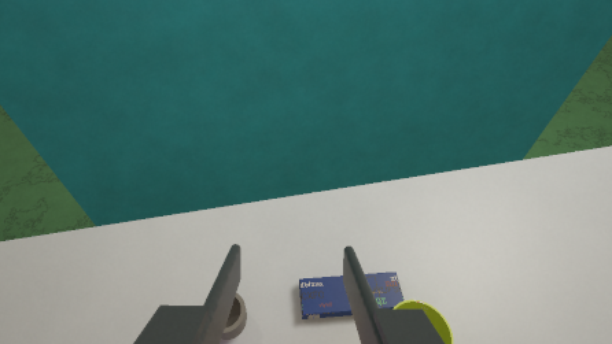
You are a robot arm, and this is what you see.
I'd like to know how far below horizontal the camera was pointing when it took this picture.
50 deg
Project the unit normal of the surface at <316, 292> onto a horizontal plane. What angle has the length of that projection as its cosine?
90 deg
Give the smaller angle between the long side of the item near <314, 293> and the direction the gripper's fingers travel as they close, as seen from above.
5 deg
